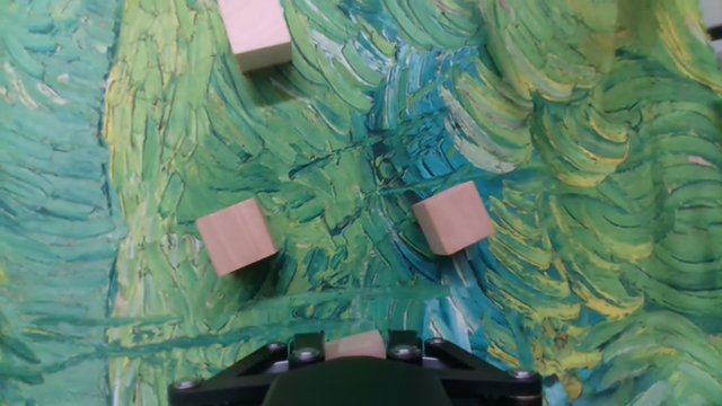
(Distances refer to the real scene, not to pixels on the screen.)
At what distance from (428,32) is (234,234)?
0.525ft

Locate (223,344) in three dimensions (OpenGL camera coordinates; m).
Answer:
(-0.075, -0.078, -0.274)

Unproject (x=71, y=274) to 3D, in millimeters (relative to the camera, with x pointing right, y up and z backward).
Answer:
(-153, -40, -268)

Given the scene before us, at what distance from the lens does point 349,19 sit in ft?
0.964

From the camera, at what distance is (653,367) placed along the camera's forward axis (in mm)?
298

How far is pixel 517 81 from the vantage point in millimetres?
302

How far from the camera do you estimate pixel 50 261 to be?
0.267 m

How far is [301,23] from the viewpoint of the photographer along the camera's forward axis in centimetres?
29.1

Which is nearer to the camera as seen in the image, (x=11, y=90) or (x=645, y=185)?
(x=11, y=90)

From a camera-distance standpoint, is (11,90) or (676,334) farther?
(676,334)

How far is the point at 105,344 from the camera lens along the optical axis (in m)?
0.267

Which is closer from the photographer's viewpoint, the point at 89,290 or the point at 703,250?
the point at 89,290

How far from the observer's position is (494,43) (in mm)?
302

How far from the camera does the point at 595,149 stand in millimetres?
305

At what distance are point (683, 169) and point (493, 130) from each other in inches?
4.66

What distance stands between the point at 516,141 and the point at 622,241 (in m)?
0.086

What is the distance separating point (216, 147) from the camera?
281 mm

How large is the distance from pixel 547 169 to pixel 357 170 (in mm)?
113

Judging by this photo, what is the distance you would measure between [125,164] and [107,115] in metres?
0.028

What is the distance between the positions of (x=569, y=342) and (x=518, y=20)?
0.191 m

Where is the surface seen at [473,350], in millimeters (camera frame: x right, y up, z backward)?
(61, -86, -288)
